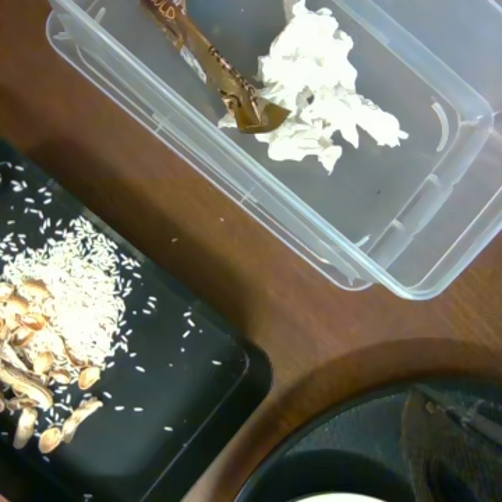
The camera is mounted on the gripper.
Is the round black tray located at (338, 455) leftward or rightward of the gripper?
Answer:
right
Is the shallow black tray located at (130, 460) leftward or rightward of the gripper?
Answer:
left
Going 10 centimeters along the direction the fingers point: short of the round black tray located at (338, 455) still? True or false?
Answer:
true
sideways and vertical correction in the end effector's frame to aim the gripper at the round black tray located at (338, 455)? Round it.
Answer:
5 inches to the right, 9 inches down
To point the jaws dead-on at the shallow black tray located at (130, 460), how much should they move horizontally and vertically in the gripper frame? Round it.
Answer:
2 inches to the left, 9 inches down
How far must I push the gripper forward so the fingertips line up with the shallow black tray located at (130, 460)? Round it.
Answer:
7 inches
